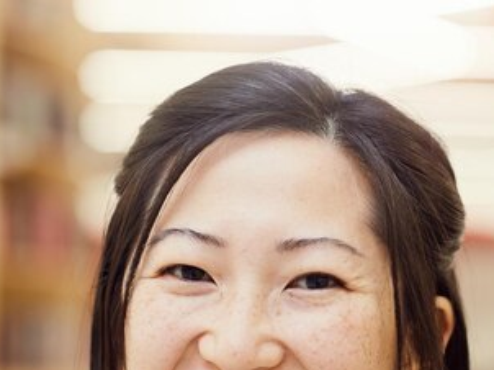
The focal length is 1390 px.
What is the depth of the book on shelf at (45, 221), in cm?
494.9
